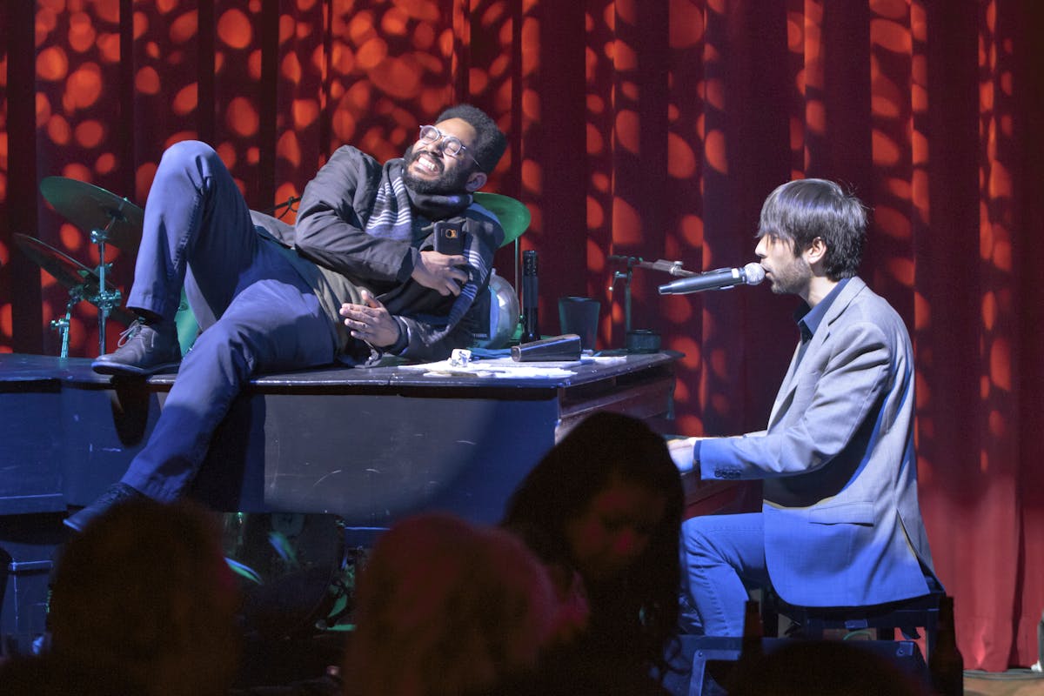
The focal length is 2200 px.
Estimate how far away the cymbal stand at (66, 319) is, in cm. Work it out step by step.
Edges: (76, 288), (60, 357)
Actual span ≈ 19.8 cm
Apparent span = √((76 - 60)² + (357 - 288)²) = 71 px
Distance from the camera = focal length · actual span / apparent span = 2200 · 19.8 / 71 = 613.5 cm
